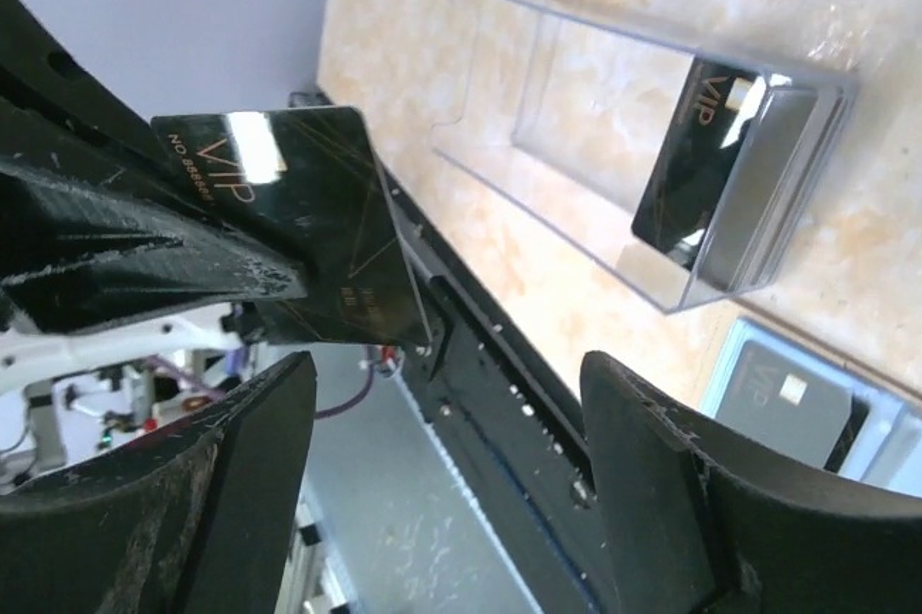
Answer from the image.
Report the distance the black VIP credit card at (x=712, y=118) lies ahead of the fingertips along the gripper's heading. Measure in cm.
Answer:
12.6 cm
The black VIP credit card at (x=712, y=118) on the left side of the tool?
Answer:
No
